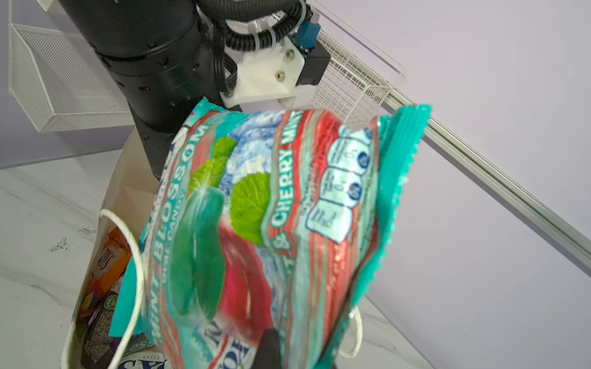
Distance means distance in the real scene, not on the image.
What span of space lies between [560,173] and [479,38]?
0.259m

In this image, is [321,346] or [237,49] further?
[237,49]

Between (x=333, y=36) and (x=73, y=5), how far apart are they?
0.619 m

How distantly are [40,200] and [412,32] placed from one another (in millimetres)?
733

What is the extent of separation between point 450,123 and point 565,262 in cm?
30.5

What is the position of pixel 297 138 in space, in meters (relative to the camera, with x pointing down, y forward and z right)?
(-0.013, 0.089, 0.001)

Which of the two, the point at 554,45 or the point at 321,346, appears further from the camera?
the point at 554,45

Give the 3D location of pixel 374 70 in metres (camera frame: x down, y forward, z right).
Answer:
(-0.228, 0.622, 0.167)

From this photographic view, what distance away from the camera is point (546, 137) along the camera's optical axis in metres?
0.507

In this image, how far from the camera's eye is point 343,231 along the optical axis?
0.071 metres

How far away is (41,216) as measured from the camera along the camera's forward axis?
0.466m

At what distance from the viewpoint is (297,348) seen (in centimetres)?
7.1

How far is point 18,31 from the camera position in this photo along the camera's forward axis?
1.278ft

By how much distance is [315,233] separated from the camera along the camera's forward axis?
74mm

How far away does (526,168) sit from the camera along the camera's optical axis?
20.92 inches

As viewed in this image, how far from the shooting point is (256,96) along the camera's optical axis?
0.661 feet

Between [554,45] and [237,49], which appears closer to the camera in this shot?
[237,49]

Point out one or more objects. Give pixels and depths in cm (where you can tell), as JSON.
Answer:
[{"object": "teal packet", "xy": [261, 238], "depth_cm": 8.6}, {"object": "orange packet", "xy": [110, 256]}]
